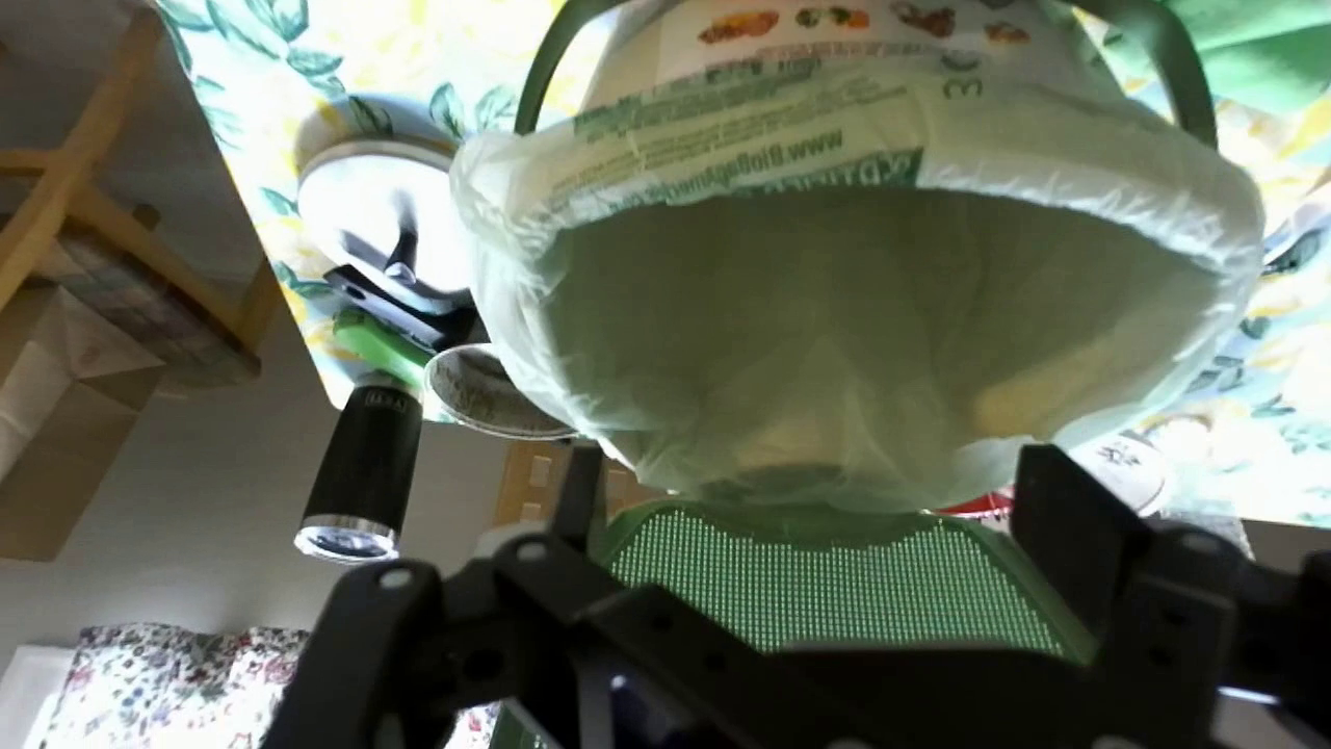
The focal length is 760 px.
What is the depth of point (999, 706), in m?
0.09
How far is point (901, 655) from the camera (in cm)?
9.5
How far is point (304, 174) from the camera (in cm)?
50.3
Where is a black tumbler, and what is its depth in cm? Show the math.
Position in the image: (348, 532)
Edges: (324, 457), (410, 487)
Size in the image = √((410 − 324)² + (487 − 457)²) = 91 px
True size ≈ 8.1 cm
Distance = focal length × true size ÷ size in the image = 760 × 8.1 ÷ 91 = 67.6 cm
